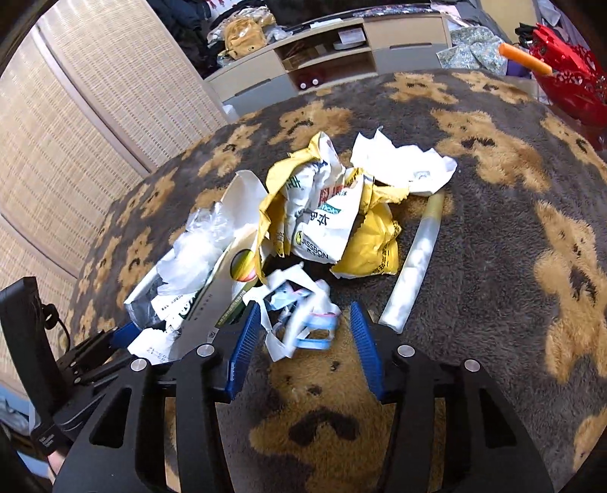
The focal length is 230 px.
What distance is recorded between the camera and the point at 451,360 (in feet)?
0.30

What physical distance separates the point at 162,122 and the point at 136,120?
0.377 feet

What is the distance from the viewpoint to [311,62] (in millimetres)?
1033

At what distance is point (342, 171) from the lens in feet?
0.41

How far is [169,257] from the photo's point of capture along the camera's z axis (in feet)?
0.43

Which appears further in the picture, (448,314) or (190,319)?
(190,319)

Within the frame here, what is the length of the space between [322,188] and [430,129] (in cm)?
15.9

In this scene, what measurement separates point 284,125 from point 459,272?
28.2 cm

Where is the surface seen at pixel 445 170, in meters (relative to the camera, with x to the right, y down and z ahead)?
(0.100, -0.056, 0.136)

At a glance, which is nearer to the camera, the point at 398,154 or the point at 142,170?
the point at 398,154

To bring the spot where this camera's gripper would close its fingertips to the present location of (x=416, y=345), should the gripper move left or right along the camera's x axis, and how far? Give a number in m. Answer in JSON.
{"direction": "right", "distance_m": 0.057}

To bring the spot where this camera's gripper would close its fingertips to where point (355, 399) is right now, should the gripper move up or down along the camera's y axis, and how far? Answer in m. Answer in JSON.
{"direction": "down", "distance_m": 0.041}

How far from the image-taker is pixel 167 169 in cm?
41.7

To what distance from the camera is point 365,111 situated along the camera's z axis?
23.8 cm

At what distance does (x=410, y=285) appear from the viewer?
11.5 cm

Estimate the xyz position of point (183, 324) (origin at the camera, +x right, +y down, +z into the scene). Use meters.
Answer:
(-0.072, 0.045, 0.122)

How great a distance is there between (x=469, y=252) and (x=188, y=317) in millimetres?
174

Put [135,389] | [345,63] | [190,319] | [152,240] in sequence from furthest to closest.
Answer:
[345,63] → [152,240] → [190,319] → [135,389]

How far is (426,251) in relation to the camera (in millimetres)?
121

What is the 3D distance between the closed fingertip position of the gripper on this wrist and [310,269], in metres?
0.03

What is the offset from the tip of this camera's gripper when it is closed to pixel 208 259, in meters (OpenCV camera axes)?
(-0.059, -0.030, 0.005)

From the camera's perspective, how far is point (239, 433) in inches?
4.33

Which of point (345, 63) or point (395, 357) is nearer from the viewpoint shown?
point (395, 357)

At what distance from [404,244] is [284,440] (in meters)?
0.14

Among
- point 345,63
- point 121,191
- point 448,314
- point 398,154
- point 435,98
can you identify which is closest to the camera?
point 448,314

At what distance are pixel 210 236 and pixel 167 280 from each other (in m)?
0.04

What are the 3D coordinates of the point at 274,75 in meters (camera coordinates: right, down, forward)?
(-0.165, -1.010, 1.071)
